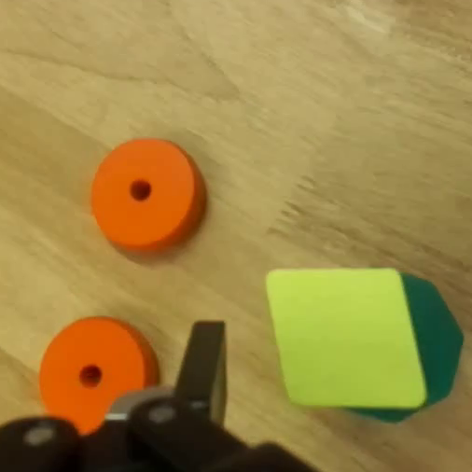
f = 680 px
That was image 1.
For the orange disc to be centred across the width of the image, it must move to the right.
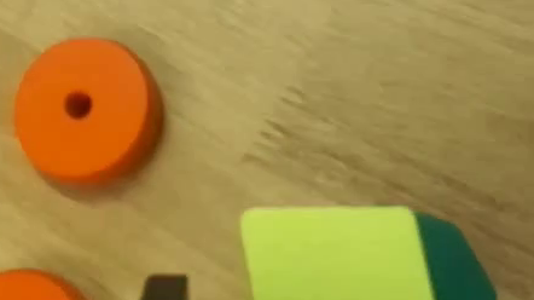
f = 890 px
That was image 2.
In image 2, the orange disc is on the left.
